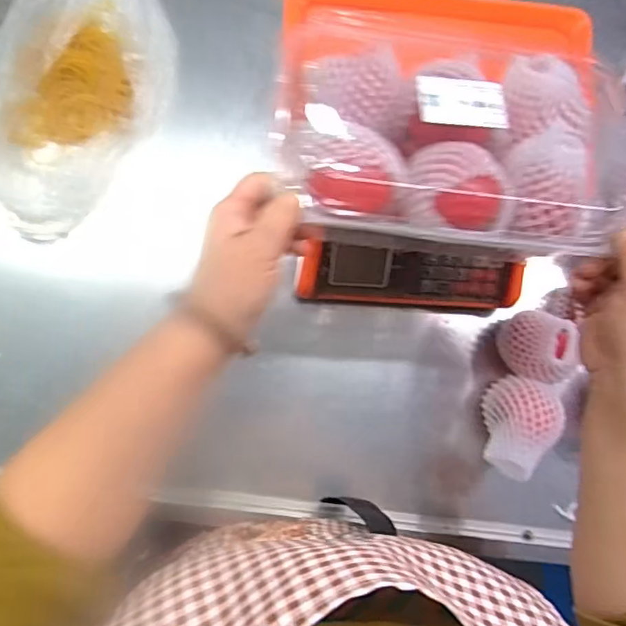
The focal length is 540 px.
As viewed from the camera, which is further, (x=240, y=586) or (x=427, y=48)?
(x=427, y=48)

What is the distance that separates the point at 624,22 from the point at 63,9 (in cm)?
63.6

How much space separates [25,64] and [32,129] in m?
0.06

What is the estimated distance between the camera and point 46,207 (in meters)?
0.54

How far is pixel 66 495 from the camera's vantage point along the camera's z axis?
0.33 metres

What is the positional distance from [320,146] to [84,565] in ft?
1.01

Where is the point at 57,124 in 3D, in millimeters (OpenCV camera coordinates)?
(-264, -195, 557)

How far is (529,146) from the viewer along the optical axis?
40.9cm

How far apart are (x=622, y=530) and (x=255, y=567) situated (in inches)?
11.02

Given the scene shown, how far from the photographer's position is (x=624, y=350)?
1.243ft

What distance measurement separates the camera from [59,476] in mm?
325

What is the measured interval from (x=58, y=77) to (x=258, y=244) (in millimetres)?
371

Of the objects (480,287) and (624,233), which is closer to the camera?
(624,233)

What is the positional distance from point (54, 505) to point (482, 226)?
341 millimetres

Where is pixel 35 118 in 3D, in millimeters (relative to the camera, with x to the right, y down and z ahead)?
(-284, -199, 553)

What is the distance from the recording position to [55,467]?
1.066 ft

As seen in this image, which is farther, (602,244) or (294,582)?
(602,244)

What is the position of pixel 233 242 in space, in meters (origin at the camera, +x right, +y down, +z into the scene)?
(-0.050, -0.045, 0.340)

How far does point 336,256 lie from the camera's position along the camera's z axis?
531 mm

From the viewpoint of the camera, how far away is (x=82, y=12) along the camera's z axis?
56.2cm

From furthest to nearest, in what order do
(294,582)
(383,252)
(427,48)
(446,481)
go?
(446,481)
(383,252)
(427,48)
(294,582)

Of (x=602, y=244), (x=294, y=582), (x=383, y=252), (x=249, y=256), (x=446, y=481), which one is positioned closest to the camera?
(x=294, y=582)

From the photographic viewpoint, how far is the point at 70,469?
32.9 centimetres
